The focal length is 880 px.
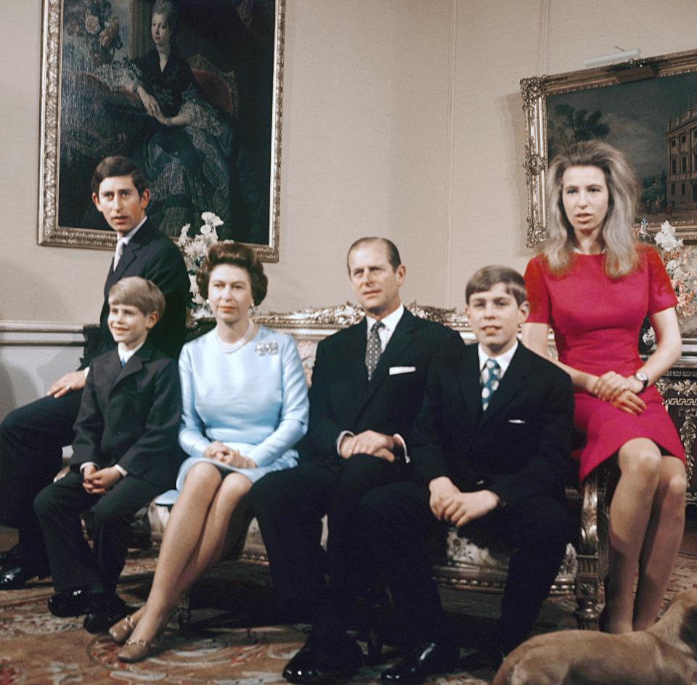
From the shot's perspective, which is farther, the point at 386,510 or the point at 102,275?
the point at 102,275

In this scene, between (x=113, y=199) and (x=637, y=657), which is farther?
(x=113, y=199)

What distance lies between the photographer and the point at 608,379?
3.04 metres

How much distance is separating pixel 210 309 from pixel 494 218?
2.56m

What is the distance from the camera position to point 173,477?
3.26 metres

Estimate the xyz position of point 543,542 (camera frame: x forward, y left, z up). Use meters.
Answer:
(2.65, -0.58, -0.60)

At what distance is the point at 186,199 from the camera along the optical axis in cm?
559

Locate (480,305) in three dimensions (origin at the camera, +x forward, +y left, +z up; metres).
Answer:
(2.95, -0.44, 0.12)

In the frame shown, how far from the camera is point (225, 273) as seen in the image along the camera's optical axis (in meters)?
3.26

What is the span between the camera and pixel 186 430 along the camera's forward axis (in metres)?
3.28

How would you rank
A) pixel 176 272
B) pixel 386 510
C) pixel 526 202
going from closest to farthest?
pixel 386 510 < pixel 176 272 < pixel 526 202

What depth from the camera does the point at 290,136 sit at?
6.17 m

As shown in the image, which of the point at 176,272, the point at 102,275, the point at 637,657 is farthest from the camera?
the point at 102,275

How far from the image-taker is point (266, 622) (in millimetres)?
3289

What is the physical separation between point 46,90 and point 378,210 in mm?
2597

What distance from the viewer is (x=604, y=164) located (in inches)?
123

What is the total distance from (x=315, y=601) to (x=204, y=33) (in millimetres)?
4128

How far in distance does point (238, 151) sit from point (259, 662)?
384cm

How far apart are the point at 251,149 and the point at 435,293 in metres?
1.89

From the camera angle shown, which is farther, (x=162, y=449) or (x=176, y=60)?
(x=176, y=60)

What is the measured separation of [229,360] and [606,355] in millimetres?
1383

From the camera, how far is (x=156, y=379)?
10.9 feet

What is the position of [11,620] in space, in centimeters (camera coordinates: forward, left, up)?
(320, 122, -101)
